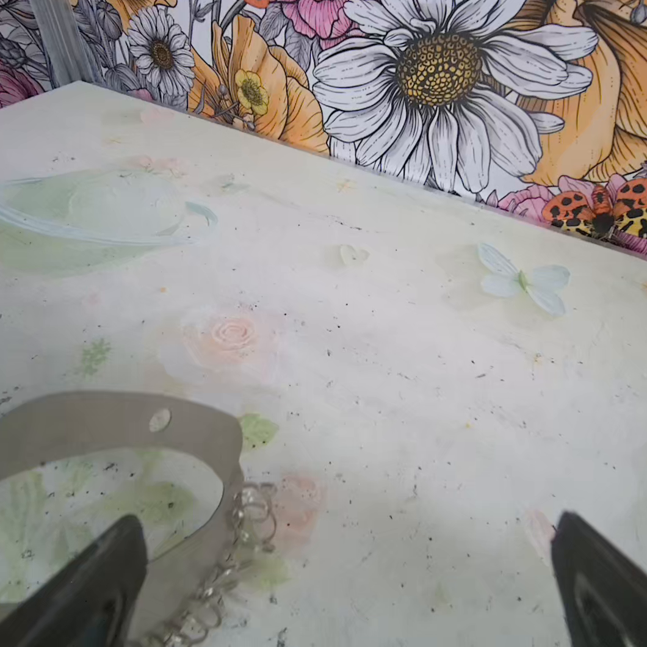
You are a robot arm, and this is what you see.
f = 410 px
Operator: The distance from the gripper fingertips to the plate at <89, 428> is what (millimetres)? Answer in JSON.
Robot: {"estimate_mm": 278}
